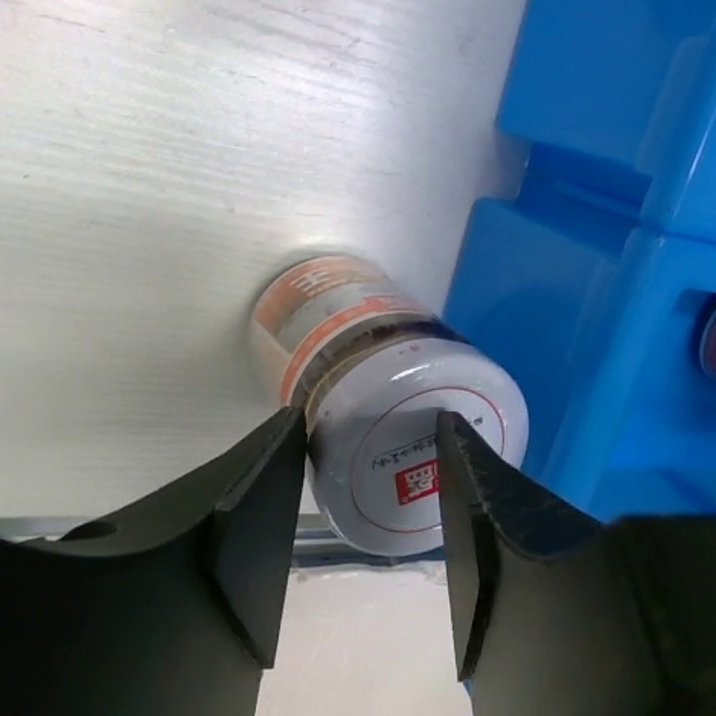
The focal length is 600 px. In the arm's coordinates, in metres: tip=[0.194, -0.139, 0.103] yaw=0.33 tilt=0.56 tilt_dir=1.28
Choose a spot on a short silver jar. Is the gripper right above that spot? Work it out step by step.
Short silver jar: at (402, 480)
Where the gripper would land: (369, 423)
Error right in the picture ~ 0.007 m
Error up in the picture ~ -0.015 m
Picture right, in the arm's axes = (cos(yaw), sin(yaw)) = (cos(0.33), sin(0.33)) = (0.946, 0.324)
Picture up, in the arm's axes = (-sin(yaw), cos(yaw)) = (-0.324, 0.946)
Move = error right * picture right + error up * picture up = 0.007 * (0.946, 0.324) + (-0.015) * (-0.324, 0.946) = (0.011, -0.012) m
Target = tip + move = (0.194, -0.139) + (0.011, -0.012) = (0.205, -0.151) m
Length of the move = sqrt(0.011**2 + (-0.012)**2) = 0.016 m
Lined up (within 0.02 m)? 0.016 < 0.02, so yes
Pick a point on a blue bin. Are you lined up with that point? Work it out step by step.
Blue bin: at (646, 168)
Where the gripper would land: (369, 423)
Error right in the picture ~ 0.064 m
Error up in the picture ~ 0.060 m
Picture right, in the arm's axes = (cos(yaw), sin(yaw)) = (cos(0.33), sin(0.33)) = (0.946, 0.324)
Picture up, in the arm's axes = (-sin(yaw), cos(yaw)) = (-0.324, 0.946)
Move = error right * picture right + error up * picture up = 0.064 * (0.946, 0.324) + 0.060 * (-0.324, 0.946) = (0.041, 0.077) m
Target = tip + move = (0.194, -0.139) + (0.041, 0.077) = (0.235, -0.062) m
Length of the move = sqrt(0.041**2 + 0.077**2) = 0.087 m
Lined up (within 0.02 m)? 0.087 >= 0.02, so no
